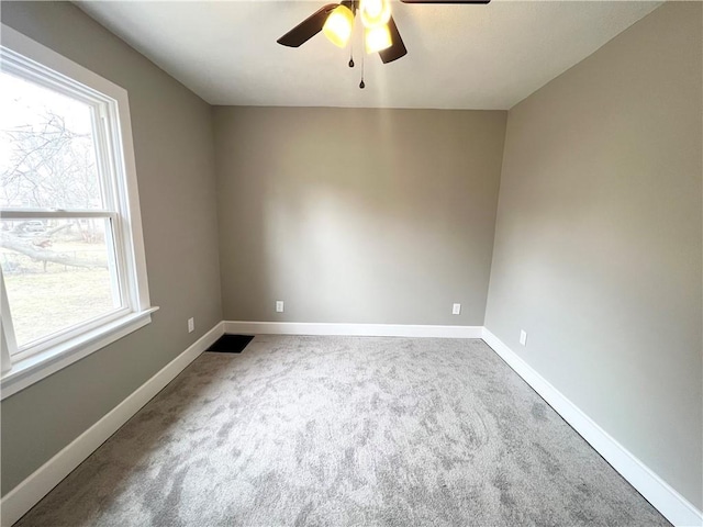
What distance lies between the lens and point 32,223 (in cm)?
130

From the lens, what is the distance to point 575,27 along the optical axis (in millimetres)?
1487

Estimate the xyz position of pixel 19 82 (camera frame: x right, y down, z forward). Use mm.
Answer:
(-1564, -851, 1236)

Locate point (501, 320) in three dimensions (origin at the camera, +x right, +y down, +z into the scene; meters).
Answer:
(1.55, 0.59, 2.72)

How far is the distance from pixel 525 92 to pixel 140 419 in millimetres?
3877

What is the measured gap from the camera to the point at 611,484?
1408 millimetres

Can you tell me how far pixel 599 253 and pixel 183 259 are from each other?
3118 mm

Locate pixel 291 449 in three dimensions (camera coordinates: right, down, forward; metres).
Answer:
(-0.35, 1.10, 1.55)

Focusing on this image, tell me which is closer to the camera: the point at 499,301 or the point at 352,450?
the point at 352,450

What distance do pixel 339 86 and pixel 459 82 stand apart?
0.98 meters

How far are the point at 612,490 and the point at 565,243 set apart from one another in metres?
1.46

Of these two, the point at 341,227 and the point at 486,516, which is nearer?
the point at 486,516

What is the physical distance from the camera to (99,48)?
1511mm

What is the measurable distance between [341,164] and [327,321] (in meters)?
1.75

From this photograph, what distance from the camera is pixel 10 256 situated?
120cm

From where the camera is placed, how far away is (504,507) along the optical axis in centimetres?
127

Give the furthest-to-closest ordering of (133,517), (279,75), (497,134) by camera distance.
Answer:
(497,134) → (279,75) → (133,517)

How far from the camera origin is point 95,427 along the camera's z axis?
1.52 metres

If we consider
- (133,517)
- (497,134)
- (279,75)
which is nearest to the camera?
(133,517)

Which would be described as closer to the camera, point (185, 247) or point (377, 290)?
point (185, 247)

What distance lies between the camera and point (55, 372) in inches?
52.4

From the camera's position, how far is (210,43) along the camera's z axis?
66.2 inches

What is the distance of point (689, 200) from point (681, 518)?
146cm
